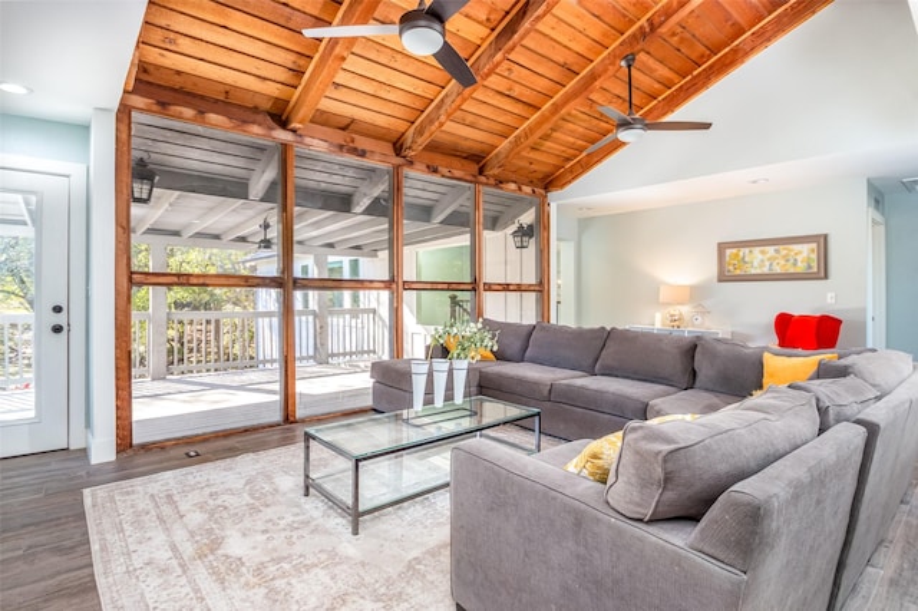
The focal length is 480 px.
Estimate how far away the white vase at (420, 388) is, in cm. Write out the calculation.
Opposite edges: (419, 360), (419, 410)
Actual size ~ 33.1 cm
Size in pixels = 410 - 360 = 50 px
Distance from the camera = focal length * actual size / size in pixels = 480 * 33.1 / 50 = 317.8 cm
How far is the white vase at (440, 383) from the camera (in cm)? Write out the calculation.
Opposite edges: (440, 358), (440, 407)
Actual size ~ 32.2 cm
Size in pixels = 407 - 358 = 49 px
Distance from the camera = focal length * actual size / size in pixels = 480 * 32.2 / 49 = 315.4 cm
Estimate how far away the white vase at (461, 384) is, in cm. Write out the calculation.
Opposite edges: (460, 359), (460, 404)
Actual size ~ 31.5 cm
Size in pixels = 404 - 359 = 45 px
Distance from the camera = focal length * actual size / size in pixels = 480 * 31.5 / 45 = 336.0 cm
